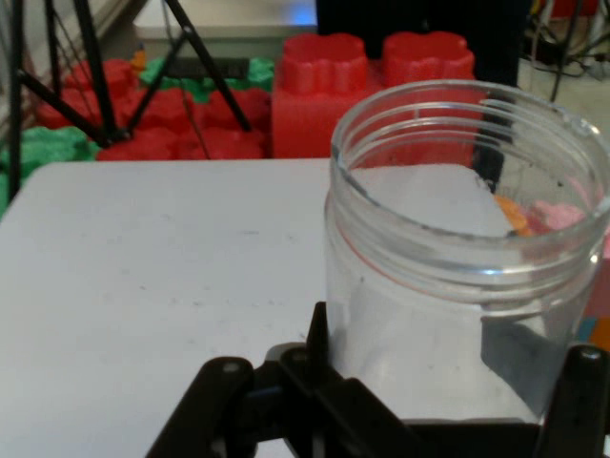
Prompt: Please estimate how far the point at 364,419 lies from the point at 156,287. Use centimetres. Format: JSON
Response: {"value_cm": 52.3}

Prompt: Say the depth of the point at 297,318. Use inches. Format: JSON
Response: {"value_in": 22.1}

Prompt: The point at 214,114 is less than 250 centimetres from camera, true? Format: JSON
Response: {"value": true}

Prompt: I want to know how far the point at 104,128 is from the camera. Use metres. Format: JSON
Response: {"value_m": 0.911}

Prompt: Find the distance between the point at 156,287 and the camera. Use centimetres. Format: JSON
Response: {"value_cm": 59.9}

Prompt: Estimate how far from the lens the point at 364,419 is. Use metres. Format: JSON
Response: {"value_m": 0.104}

